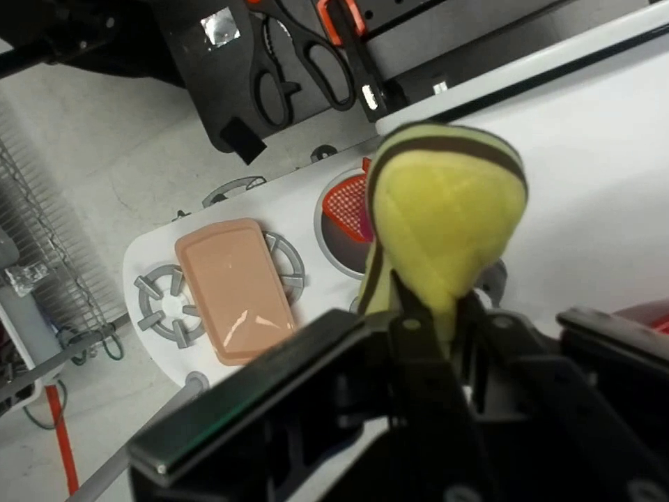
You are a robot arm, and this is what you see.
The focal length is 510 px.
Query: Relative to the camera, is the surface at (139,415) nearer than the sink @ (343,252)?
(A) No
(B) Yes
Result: (A)
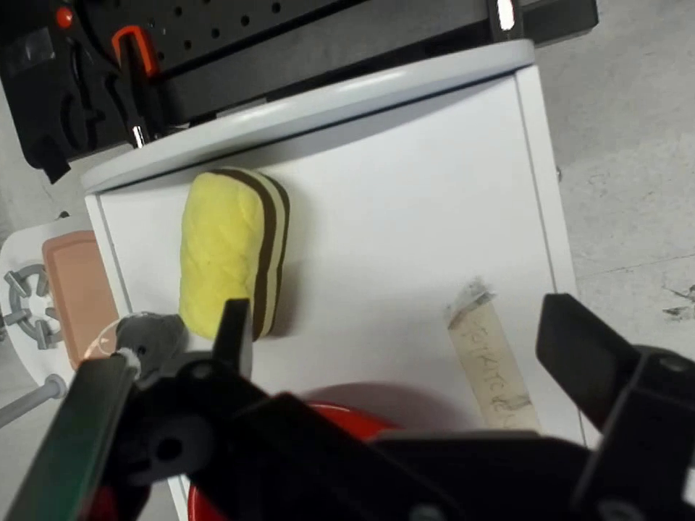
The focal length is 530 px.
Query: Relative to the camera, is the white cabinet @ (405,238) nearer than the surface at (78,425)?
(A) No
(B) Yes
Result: (A)
